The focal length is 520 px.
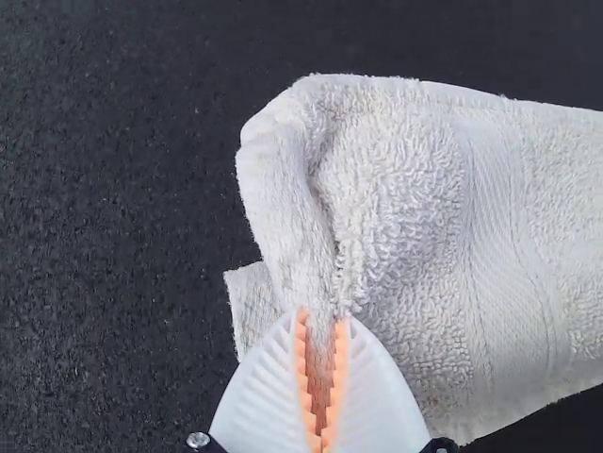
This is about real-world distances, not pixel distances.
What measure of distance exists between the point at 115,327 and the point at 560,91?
19.5cm

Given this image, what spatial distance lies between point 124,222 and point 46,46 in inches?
3.74

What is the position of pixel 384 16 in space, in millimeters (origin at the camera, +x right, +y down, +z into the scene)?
(24, -88, 191)

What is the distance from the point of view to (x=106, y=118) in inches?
6.88

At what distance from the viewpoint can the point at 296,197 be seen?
0.443ft

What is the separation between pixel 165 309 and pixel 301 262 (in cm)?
5.9

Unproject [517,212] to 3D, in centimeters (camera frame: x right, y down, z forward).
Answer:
(5.8, -0.7, 14.8)

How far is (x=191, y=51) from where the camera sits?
0.599 ft

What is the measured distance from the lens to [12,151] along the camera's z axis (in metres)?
0.170

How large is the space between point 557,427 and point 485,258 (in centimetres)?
7.7

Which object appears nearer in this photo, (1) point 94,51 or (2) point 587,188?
(2) point 587,188

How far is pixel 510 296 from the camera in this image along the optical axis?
141mm

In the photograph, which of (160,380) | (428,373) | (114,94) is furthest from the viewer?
(114,94)

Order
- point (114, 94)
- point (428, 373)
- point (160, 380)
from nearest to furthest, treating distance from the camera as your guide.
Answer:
point (428, 373) < point (160, 380) < point (114, 94)

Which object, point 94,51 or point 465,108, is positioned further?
point 94,51

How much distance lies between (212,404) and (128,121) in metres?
0.104

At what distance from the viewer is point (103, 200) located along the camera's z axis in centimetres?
16.8

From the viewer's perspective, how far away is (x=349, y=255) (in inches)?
5.20

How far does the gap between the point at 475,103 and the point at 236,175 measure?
0.271 feet

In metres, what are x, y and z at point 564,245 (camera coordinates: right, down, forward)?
(0.074, 0.003, 0.146)

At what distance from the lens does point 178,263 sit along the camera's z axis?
0.542ft

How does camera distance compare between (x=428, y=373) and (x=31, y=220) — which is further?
(x=31, y=220)

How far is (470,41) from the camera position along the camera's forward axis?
0.629ft
